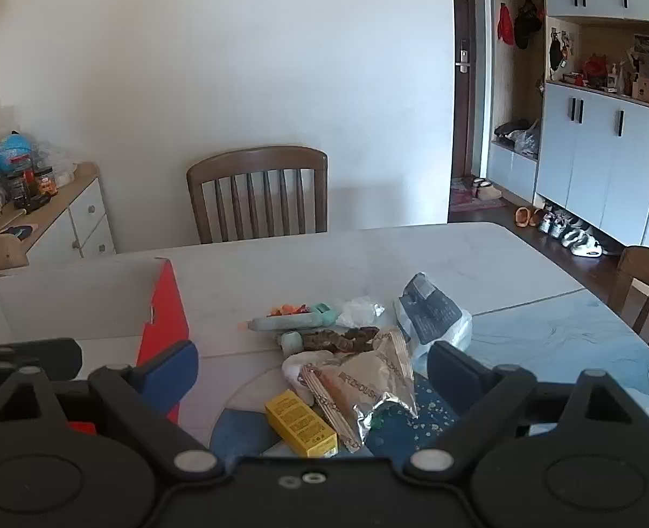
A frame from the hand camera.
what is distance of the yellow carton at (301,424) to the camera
33.3 centimeters
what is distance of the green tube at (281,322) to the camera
45.7 centimeters
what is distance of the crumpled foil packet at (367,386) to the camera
34.7 centimeters
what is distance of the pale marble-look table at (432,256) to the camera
65.3 centimeters
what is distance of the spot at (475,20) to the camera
259.5 centimeters
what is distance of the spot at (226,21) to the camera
107.3 centimeters
